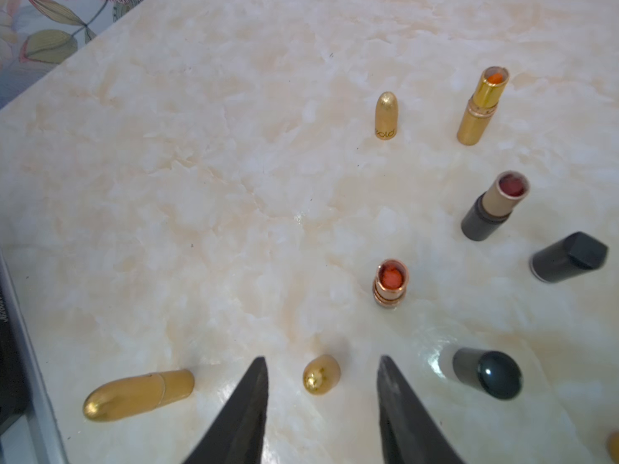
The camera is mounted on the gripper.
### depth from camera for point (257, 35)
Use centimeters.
About 32.0 cm from the camera.

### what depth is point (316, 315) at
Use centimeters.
20.5 cm, roughly.

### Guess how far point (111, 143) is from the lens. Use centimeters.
Point (111, 143) sits about 31.0 cm away.

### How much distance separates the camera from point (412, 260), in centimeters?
20.2 cm, roughly.

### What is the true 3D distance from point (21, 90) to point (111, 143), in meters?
Close to 0.259 m.

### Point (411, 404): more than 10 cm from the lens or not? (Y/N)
N

